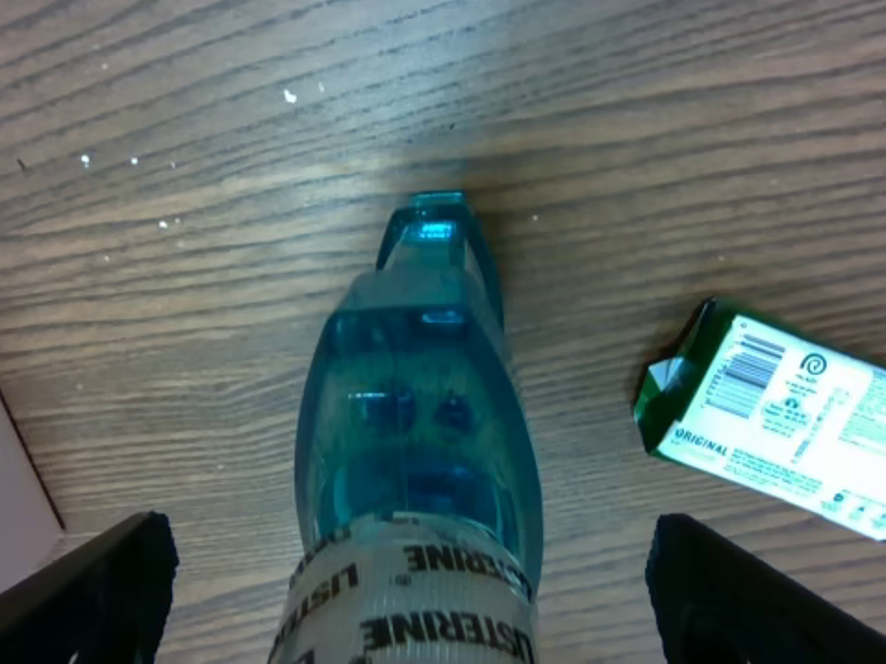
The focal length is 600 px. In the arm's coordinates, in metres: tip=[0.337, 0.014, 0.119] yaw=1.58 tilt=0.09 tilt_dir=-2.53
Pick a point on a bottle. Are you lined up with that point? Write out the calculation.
Bottle: at (414, 581)
Spot straight below the gripper: (423, 302)
Error right in the picture ≈ 0.003 m
Error up in the picture ≈ 0.018 m (measured parallel to the ground, though from here the point appears below the landing spot)
Picture right, in the arm's axes = (cos(yaw), sin(yaw)) = (cos(1.58), sin(1.58)) = (-0.009, 1.000)
Picture up, in the arm's axes = (-sin(yaw), cos(yaw)) = (-1.000, -0.009)
Move = error right · picture right + error up · picture up = 0.003 · (-0.009, 1.000) + 0.018 · (-1.000, -0.009) = (-0.018, 0.003) m
Goal = tip + move = (0.337, 0.014) + (-0.018, 0.003) = (0.319, 0.017) m
Length of the move = √((-0.018)² + 0.003²) = 0.018 m
Lined up (within 0.02 m)? 0.018 < 0.02, so yes
